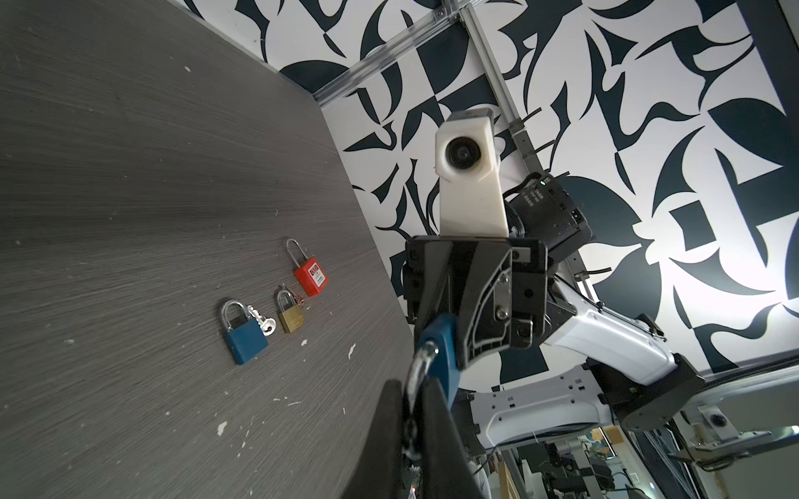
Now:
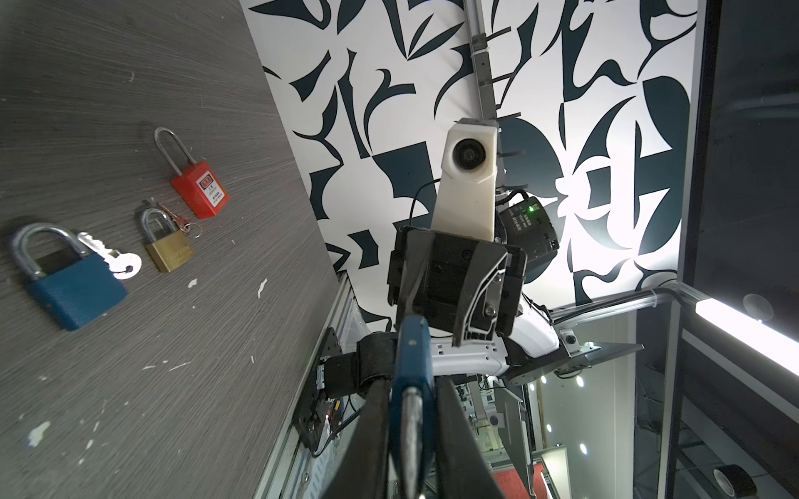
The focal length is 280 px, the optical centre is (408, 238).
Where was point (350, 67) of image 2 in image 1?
[413, 171]
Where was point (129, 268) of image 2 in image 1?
[269, 328]
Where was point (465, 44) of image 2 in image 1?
[504, 130]
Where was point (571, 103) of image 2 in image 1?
[626, 150]
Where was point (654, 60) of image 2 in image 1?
[715, 89]
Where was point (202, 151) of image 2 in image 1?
[313, 250]
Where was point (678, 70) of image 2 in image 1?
[752, 89]
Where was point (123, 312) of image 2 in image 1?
[265, 358]
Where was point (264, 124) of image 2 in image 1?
[353, 225]
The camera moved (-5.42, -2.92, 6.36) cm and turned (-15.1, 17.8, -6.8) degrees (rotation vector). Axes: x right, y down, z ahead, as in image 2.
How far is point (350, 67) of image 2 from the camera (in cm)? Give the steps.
Same point in image 1: (413, 171)
Lens distortion: small, but non-square pixels can throw off triangulation
Depth by eye: about 61.7 cm
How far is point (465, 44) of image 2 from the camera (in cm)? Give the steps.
Same point in image 1: (504, 130)
Lens distortion: small, but non-square pixels can throw off triangulation
Depth by eye: about 61.2 cm
